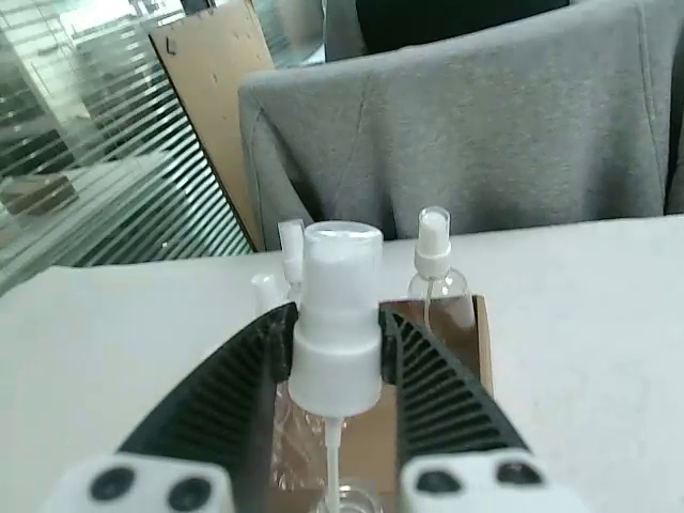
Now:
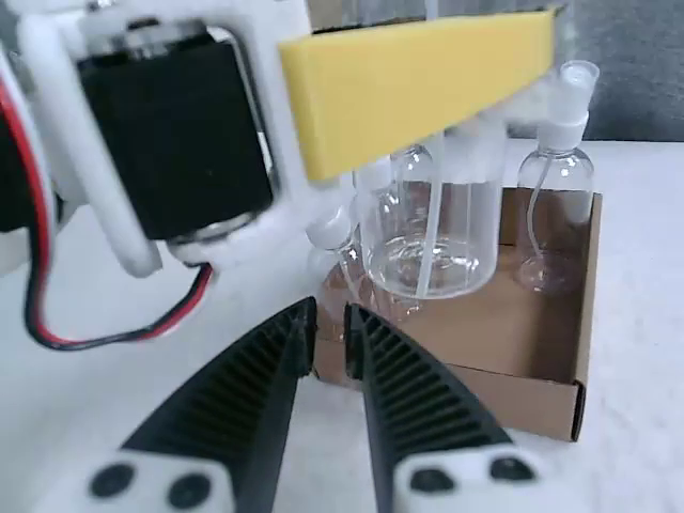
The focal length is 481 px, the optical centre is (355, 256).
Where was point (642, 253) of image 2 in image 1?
[529, 335]
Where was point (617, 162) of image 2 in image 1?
[496, 252]
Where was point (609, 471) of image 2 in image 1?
out of view
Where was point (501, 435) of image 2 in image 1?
on the gripper
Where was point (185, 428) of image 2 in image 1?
on the gripper
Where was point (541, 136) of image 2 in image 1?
[418, 267]
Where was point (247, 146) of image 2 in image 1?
moved
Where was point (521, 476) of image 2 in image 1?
on the gripper
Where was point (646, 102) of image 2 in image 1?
[508, 196]
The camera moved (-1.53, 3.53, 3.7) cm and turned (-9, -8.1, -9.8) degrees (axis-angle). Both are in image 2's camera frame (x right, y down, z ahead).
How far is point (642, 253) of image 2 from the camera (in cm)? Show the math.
Same point in image 1: (529, 335)
Lens distortion: small
Without the rotation = (529, 335) rotated by (9, 8.1, 9.8) degrees = (596, 297)
Shift in x = 596 - 642 = -46 px
Pixels from centre = 596 - 355 = 241 px
Depth = (focal length * move right - pixels from centre * move ahead) / shift = (481 * (-1.53) - 241 * 3.7) / (-46) = (-735.93 - 891.7) / (-46) = -1627.63 / (-46) = 35.4 cm
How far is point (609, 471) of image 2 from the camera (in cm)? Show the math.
Same point in image 1: out of view, so can't triangulate
Estimated depth ≈ 24.1 cm
